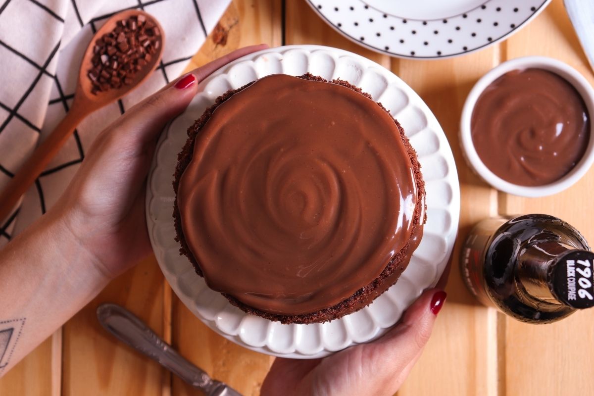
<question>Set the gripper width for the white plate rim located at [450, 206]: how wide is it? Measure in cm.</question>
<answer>Around 19.7 cm, I'd say.</answer>
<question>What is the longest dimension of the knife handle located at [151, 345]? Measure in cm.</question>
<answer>It's about 10.1 cm long.</answer>
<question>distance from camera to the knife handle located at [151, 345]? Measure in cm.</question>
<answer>It's 56.2 cm away.</answer>
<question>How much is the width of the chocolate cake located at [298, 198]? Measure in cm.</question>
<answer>Around 14.5 cm, I'd say.</answer>
